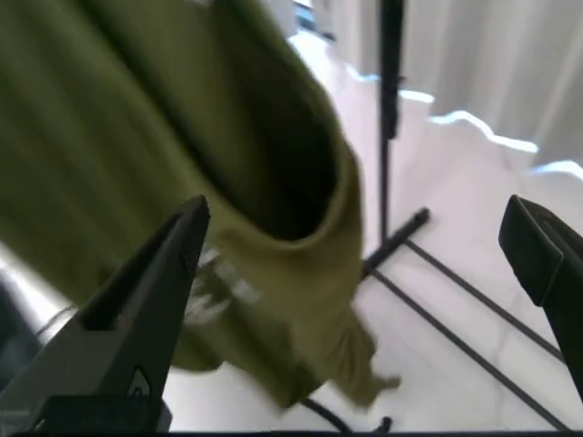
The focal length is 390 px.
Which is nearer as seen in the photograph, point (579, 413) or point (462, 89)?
point (579, 413)

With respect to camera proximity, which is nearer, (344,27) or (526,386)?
(526,386)

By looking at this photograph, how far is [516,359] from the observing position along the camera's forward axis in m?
0.910

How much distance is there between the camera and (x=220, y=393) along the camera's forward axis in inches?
38.82

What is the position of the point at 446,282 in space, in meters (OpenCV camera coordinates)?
(0.432, 0.177, 1.059)

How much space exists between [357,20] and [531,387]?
1362 mm

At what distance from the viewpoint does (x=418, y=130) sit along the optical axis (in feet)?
4.688

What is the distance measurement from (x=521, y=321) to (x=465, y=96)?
2.663ft

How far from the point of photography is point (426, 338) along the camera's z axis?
3.215ft

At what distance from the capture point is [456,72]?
1.304 meters

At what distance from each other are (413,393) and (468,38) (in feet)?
3.536

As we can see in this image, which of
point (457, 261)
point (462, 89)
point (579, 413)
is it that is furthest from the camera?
point (462, 89)

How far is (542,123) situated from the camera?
118.7 cm

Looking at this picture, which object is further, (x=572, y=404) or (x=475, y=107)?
(x=475, y=107)

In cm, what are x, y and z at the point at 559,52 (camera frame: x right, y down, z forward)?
(75.2, -46.7, 102.9)

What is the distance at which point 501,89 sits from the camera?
1238 mm

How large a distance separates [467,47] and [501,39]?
115 millimetres

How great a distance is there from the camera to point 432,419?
0.870 meters

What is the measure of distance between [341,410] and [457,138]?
3.277 ft

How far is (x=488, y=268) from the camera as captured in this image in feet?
3.486

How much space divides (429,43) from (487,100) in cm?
29.1

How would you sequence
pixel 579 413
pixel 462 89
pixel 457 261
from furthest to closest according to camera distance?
pixel 462 89 → pixel 457 261 → pixel 579 413

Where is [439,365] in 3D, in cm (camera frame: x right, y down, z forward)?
(36.4, 36.3, 93.6)
